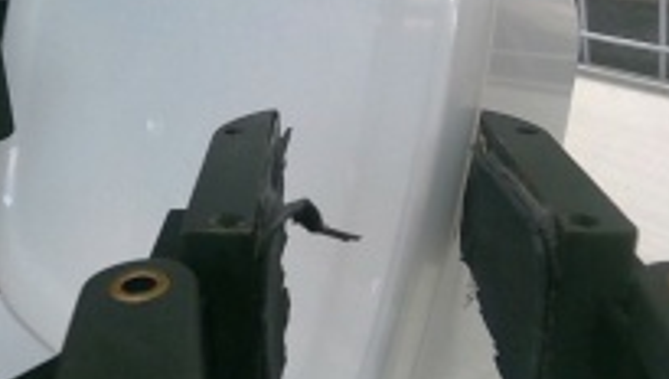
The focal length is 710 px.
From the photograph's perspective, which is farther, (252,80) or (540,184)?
(252,80)

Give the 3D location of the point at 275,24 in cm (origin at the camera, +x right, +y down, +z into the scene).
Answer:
(-1.2, -3.3, 14.0)

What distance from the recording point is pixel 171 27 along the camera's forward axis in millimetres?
164

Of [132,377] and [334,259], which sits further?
[334,259]

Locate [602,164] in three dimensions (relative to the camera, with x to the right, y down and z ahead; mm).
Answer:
(75, -7, 202)

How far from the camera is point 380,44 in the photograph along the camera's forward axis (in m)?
0.115

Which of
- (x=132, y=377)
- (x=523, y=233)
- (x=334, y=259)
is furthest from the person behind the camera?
(x=334, y=259)

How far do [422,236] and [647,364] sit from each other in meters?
0.044

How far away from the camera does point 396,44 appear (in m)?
0.112

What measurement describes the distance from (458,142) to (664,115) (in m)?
0.129

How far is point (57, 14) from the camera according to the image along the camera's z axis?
0.587 ft

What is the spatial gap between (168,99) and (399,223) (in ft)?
0.269

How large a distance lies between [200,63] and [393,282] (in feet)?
0.255

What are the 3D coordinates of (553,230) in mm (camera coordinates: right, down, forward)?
(23, 4, 75)

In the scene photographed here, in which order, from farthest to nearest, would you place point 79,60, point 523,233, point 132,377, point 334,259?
1. point 79,60
2. point 334,259
3. point 523,233
4. point 132,377

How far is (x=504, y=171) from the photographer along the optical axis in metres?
0.090

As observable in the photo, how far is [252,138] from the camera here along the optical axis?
0.096 metres

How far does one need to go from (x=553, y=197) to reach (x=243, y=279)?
3.5 cm

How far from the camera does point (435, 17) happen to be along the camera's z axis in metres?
0.106

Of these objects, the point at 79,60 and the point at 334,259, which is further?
the point at 79,60

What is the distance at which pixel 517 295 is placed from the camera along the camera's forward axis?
0.269ft

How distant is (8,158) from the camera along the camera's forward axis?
18.9cm

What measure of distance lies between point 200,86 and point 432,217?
76mm
